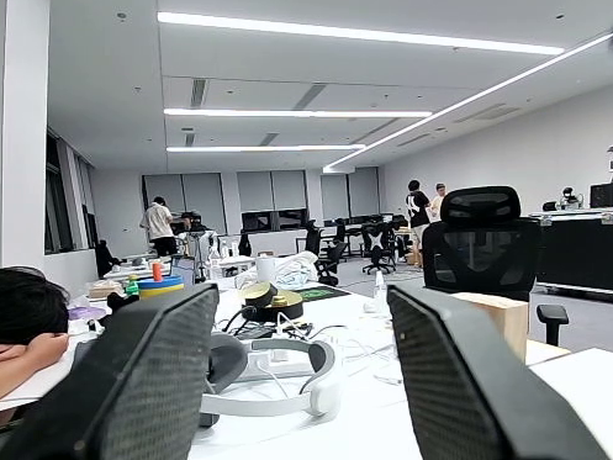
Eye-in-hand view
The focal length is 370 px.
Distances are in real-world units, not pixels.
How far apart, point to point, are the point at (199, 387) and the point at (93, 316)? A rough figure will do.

1396 mm

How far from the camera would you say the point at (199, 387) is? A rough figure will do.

84 mm

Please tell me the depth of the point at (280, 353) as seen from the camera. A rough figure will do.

693 mm

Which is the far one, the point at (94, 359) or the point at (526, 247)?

the point at (526, 247)

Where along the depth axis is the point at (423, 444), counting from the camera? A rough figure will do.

74 mm

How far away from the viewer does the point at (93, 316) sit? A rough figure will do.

1254 mm

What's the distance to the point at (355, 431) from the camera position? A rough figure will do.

480 mm

